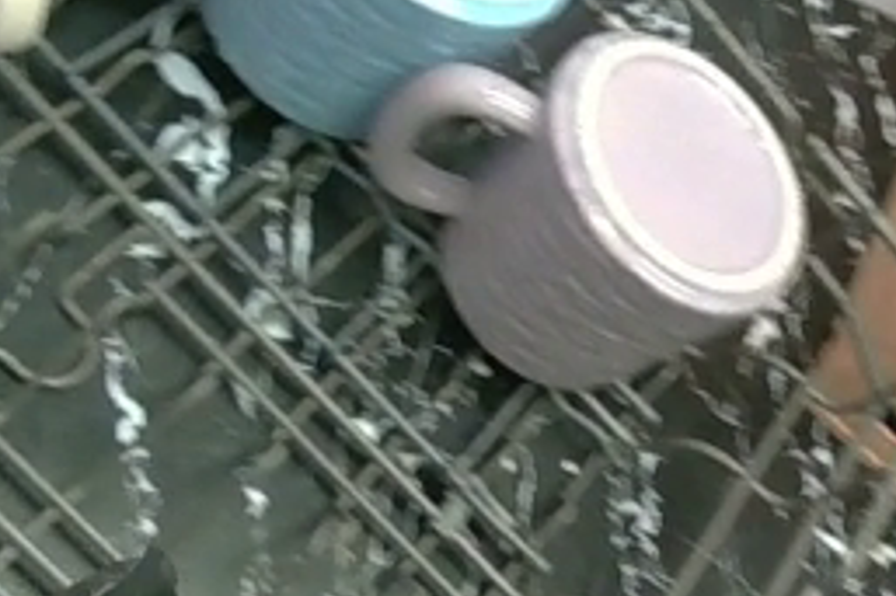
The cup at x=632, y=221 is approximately twelve centimetres in width.
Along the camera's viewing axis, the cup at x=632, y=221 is forty-one centimetres out.
